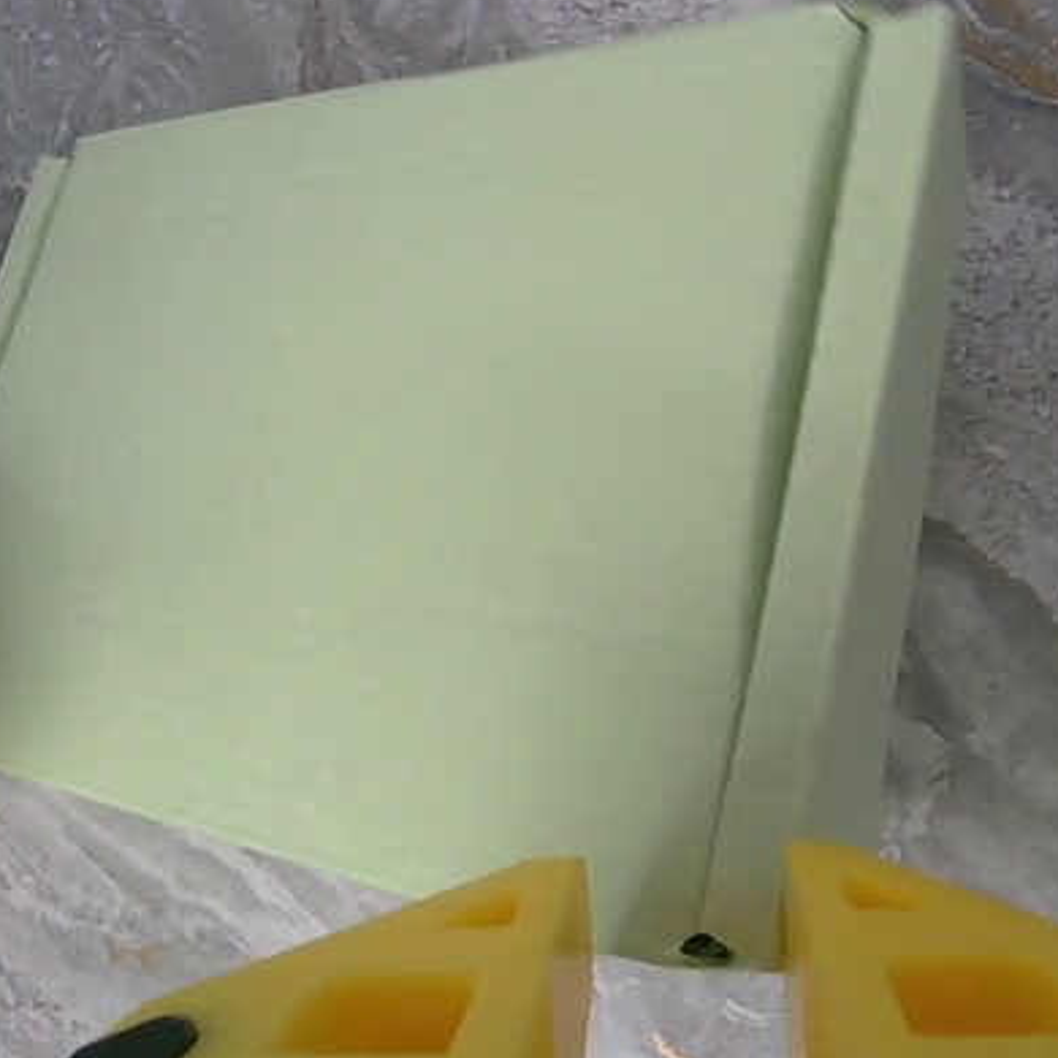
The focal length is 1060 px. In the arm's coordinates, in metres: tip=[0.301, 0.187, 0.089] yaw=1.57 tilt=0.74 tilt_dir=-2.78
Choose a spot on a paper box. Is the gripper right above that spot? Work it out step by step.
Paper box: at (424, 505)
Going straight down, the gripper lands at: (695, 893)
Gap right in the image ≈ -0.034 m
Gap up in the image ≈ 0.042 m
Image right, in the arm's axes = (cos(yaw), sin(yaw)) = (cos(1.57), sin(1.57)) = (0.001, 1.000)
Image up, in the arm's axes = (-sin(yaw), cos(yaw)) = (-1.000, 0.001)
Move = gap right · image right + gap up · image up = -0.034 · (0.001, 1.000) + 0.042 · (-1.000, 0.001) = (-0.042, -0.034) m
Target = tip + move = (0.301, 0.187) + (-0.042, -0.034) = (0.259, 0.153) m
Distance to move = √((-0.042)² + (-0.034)²) = 0.054 m
Lined up (within 0.02 m)? 0.054 ≥ 0.02, so no
